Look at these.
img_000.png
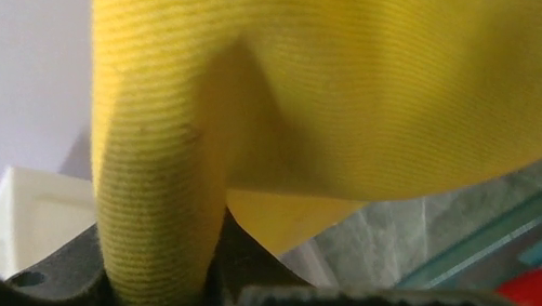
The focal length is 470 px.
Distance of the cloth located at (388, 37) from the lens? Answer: 9.3 cm.
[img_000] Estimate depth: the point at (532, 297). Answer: 24.2 cm.
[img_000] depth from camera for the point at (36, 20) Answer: 24.4 cm.
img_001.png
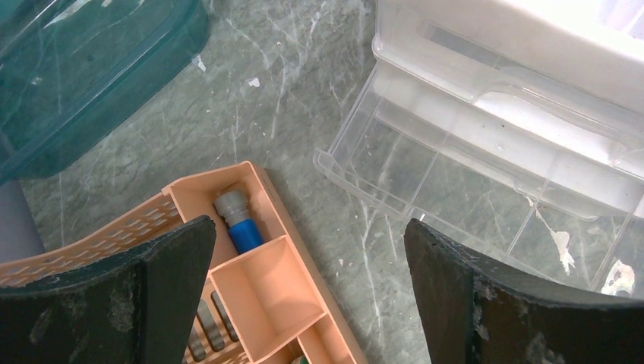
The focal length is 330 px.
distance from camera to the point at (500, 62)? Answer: 17.4 cm.
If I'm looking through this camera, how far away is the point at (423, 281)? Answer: 12.2 cm.
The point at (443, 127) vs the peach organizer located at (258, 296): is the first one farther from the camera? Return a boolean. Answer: False
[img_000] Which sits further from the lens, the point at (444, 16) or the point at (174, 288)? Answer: The point at (444, 16).
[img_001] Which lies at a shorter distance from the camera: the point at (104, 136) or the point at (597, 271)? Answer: The point at (597, 271).
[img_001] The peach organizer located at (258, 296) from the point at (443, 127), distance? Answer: 23.2 cm.
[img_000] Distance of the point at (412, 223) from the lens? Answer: 37.1 cm.
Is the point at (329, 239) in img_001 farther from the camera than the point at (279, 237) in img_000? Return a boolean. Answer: True
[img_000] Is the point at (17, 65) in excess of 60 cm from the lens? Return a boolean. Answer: False
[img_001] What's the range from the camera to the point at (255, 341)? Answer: 27.2 cm.
